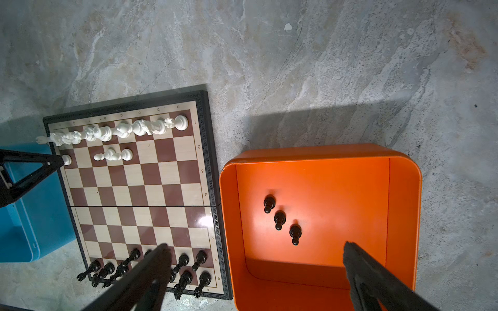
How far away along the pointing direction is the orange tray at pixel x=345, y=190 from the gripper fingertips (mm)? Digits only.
108
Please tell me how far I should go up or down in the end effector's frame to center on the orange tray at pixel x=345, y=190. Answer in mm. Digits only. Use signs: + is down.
46
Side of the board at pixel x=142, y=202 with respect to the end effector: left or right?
left
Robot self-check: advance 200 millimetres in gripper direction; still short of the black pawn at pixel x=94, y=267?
no
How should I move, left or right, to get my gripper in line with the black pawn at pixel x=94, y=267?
left
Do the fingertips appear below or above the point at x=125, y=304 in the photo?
above
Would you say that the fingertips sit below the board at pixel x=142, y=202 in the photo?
yes
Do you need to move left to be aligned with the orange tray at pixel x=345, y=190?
no
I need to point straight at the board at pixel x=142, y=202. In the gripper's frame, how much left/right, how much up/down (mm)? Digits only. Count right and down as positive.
[-172, 97]
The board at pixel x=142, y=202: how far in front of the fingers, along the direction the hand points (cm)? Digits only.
14.9
